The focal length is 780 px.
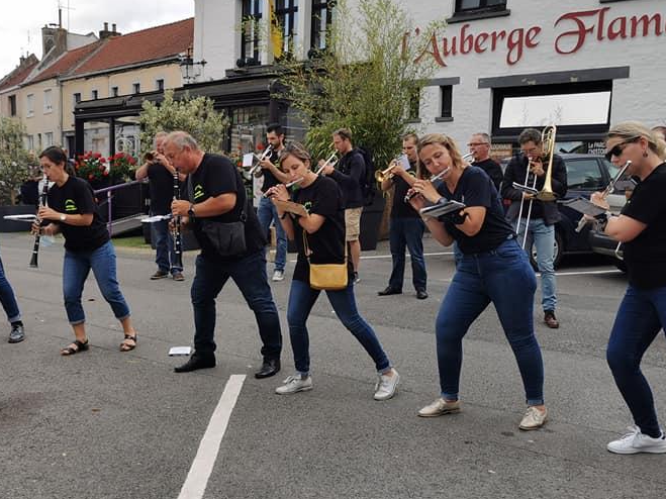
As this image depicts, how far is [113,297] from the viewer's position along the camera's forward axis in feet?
23.0

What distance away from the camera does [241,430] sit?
4.88m

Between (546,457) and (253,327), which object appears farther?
(253,327)

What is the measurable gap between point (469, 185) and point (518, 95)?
1597 cm

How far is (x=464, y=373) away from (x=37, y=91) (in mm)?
46916

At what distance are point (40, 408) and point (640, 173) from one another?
411cm

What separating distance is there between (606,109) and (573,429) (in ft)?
49.9

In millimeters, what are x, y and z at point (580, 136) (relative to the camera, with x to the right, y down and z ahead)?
(5808, -2634, 18707)

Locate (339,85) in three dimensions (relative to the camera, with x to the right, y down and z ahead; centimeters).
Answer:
(12, -352, 1694)

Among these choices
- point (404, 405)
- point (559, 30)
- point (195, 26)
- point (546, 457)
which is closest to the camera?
point (546, 457)

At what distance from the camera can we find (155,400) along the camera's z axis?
5.53 meters

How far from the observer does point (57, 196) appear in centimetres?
685

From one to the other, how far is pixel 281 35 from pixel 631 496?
72.3 ft

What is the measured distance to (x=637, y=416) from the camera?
449 cm

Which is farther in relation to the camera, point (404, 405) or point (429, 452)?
point (404, 405)

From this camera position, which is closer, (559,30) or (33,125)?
(559,30)

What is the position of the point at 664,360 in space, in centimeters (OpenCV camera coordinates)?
(282, 95, 671)

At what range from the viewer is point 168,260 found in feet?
39.0

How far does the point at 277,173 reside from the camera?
6082 mm

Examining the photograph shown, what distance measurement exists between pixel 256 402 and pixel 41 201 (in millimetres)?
3044

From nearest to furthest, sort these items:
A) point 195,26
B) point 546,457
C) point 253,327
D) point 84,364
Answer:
point 546,457 → point 84,364 → point 253,327 → point 195,26

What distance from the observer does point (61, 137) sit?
4558 cm

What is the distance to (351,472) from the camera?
4184mm
